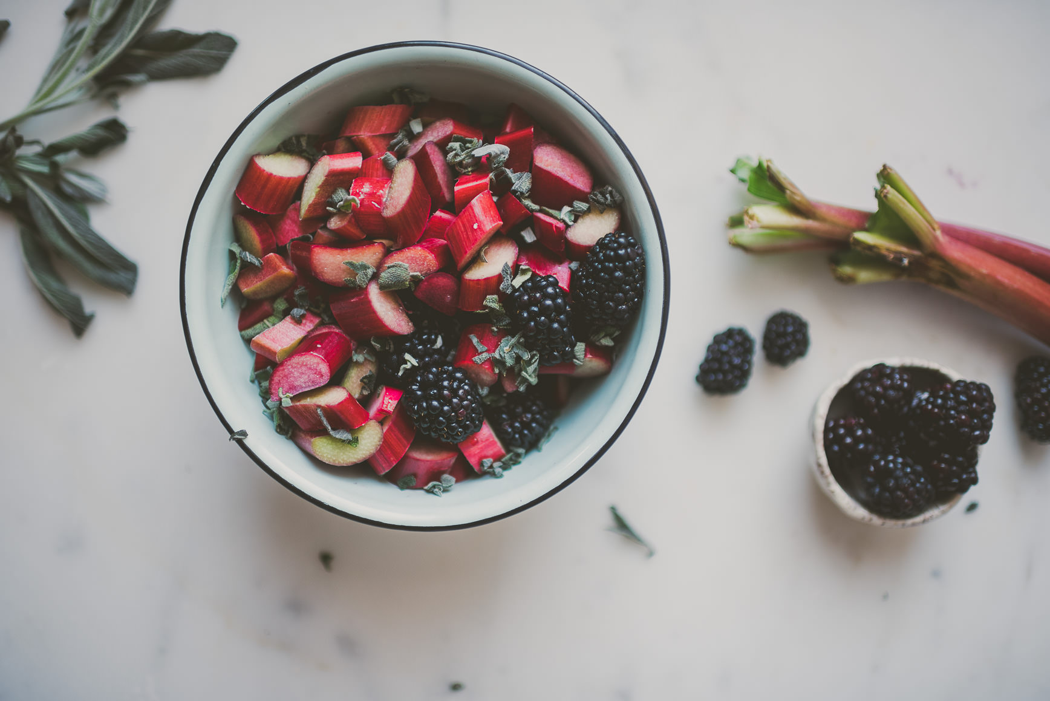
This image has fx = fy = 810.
Is the cluster of blackberries at (x=908, y=439) more than 9 centimeters in width? Return a boolean.
False
Give your best guess for how wide the green herb leaf at (x=168, y=58) is. Report lengths in cm.
2.0 centimeters
Measure the width of the black rim of bowl at (x=515, y=62) from the image. Report lengths in cm.
16.1 centimeters
Of the black rim of bowl at (x=515, y=62) and the green herb leaf at (x=168, y=58), which is a longer way from the camera?
The green herb leaf
What is the real-world size of the green herb leaf at (x=168, y=58) at its longest in cm?
6.1 centimeters
